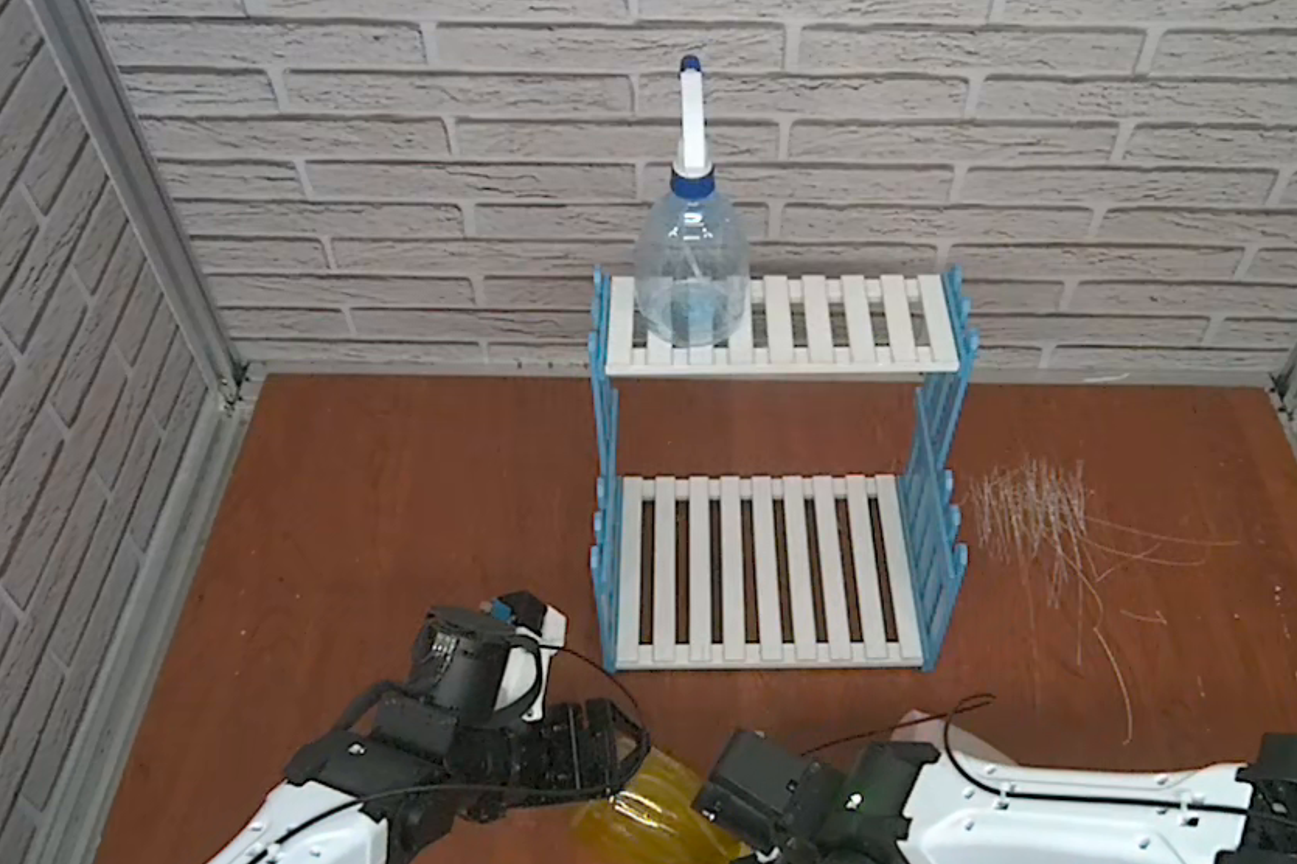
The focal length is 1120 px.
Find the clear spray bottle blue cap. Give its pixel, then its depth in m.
(691, 264), 0.888 m
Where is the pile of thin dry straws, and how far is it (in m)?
(1043, 505), 1.123 m
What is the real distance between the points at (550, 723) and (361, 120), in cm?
60.6
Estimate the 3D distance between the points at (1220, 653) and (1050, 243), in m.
0.432
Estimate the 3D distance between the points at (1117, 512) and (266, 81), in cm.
89.8
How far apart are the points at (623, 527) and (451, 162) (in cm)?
38.3
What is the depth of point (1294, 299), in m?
1.183
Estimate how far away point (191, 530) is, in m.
1.130
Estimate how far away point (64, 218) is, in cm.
96.5
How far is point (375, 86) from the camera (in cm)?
100.6
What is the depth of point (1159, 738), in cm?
96.7
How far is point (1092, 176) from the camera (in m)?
1.077
